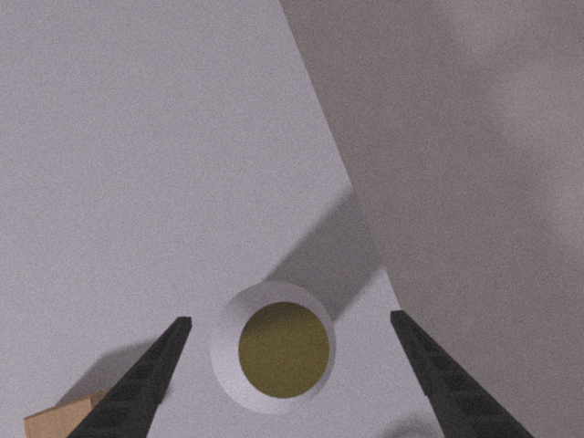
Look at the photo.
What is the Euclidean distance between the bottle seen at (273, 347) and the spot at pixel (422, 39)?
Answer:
150.2 centimetres
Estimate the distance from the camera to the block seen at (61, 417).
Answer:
19.4 centimetres
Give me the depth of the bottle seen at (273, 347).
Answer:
12.3 centimetres
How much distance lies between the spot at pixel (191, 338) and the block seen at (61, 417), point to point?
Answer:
7.7 centimetres
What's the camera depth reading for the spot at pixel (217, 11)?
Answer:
31.9 centimetres
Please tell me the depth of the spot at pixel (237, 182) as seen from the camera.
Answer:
27.7 centimetres
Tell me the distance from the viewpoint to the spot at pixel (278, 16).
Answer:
32.5 centimetres
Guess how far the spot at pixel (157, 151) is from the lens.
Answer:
27.7 centimetres
